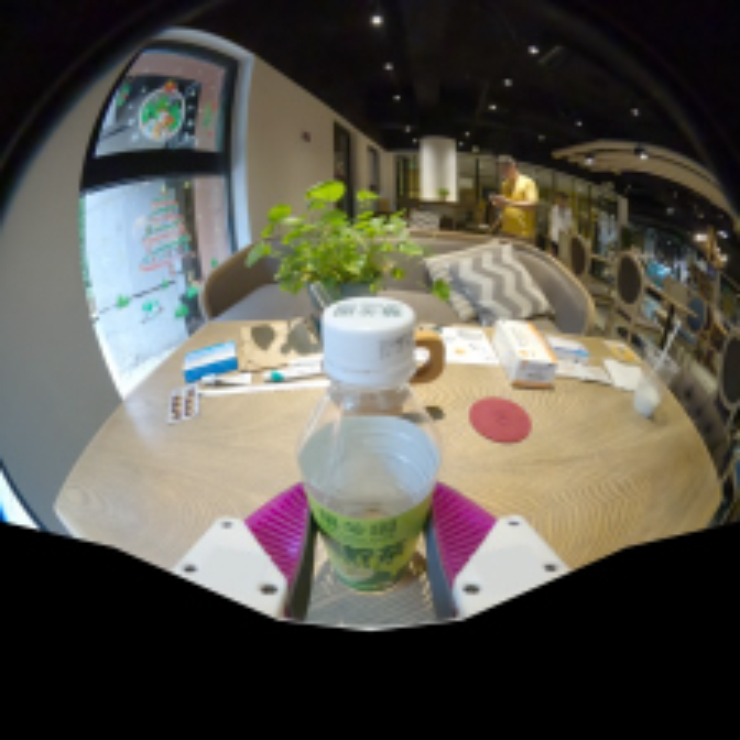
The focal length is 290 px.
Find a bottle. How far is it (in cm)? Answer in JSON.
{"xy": [368, 454], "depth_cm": 8.9}
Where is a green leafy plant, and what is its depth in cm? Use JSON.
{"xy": [328, 249], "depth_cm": 45.5}
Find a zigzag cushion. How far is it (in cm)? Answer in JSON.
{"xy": [497, 282], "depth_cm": 116.1}
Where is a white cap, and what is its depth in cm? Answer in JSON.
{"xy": [368, 341], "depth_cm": 7.6}
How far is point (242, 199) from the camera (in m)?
1.48
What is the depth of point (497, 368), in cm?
46.6
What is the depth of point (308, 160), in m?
2.21
